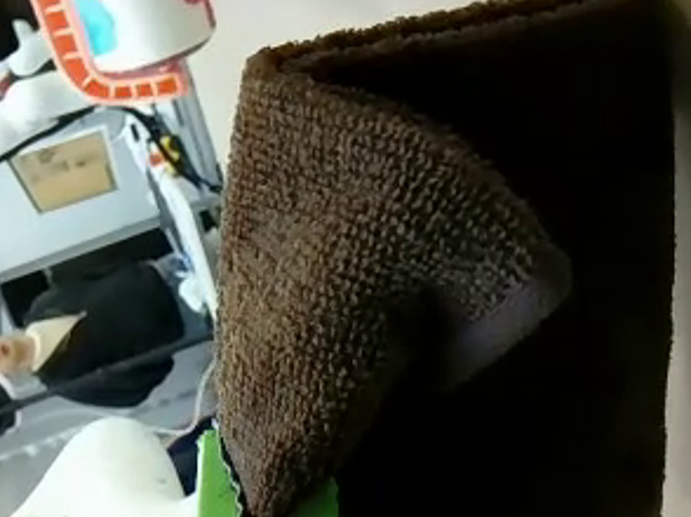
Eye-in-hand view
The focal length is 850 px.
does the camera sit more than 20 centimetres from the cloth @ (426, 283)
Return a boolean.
false
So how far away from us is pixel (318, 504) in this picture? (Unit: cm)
around 11.6 centimetres
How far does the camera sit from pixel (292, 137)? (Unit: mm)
around 114 millimetres
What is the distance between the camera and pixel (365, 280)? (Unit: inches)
around 4.4 inches
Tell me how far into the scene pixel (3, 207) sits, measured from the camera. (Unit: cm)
around 532.1 centimetres
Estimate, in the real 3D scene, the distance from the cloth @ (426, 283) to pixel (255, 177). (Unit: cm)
around 2.8 centimetres
